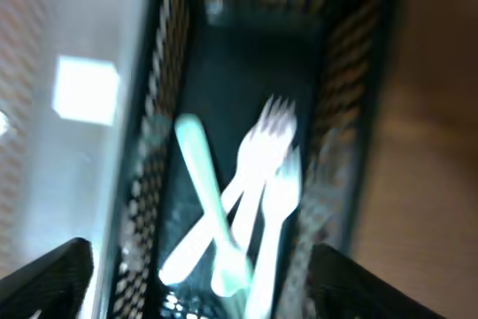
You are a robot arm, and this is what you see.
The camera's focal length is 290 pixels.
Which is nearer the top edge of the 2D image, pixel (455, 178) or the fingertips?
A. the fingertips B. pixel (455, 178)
B.
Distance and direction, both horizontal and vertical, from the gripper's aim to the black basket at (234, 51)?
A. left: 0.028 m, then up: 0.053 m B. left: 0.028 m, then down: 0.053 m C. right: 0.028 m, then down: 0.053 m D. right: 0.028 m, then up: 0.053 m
D.
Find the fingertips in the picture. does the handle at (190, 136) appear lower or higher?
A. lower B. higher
B.
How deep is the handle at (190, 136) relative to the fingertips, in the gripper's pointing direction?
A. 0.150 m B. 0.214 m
A.
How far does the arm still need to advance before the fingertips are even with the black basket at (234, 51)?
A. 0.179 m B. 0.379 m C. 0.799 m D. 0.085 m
A.
